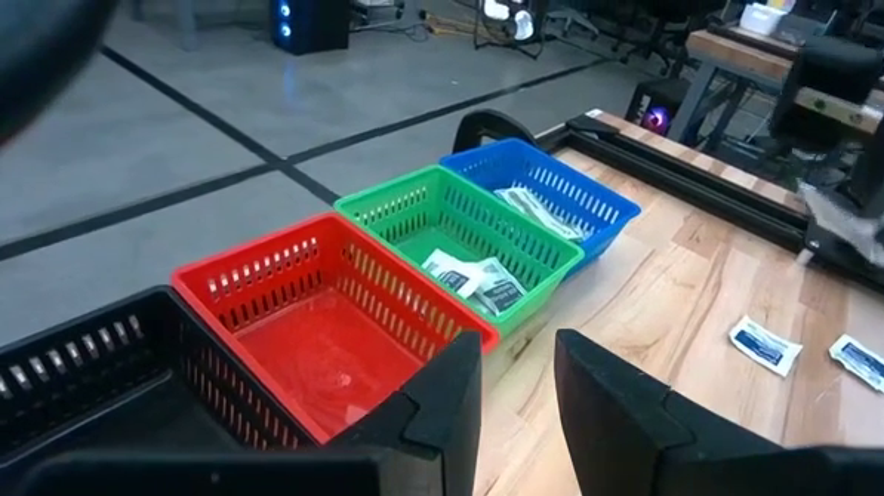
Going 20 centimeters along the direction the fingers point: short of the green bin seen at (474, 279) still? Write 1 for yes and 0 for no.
1
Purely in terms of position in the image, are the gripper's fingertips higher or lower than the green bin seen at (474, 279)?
lower
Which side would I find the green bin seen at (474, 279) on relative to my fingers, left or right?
left
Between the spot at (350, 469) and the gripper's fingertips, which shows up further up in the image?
the gripper's fingertips
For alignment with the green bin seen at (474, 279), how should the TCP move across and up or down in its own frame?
left by 1.3 centimeters, down by 7.2 centimeters
